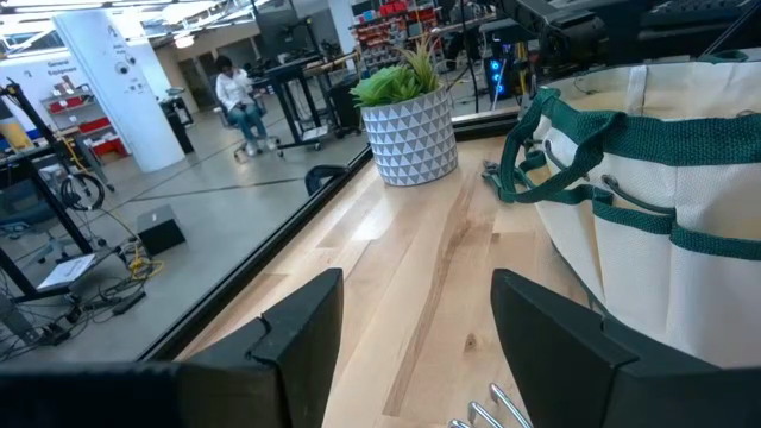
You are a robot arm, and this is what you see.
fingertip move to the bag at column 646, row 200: Right 112 millimeters; up 2 millimeters; forward 74 millimeters.
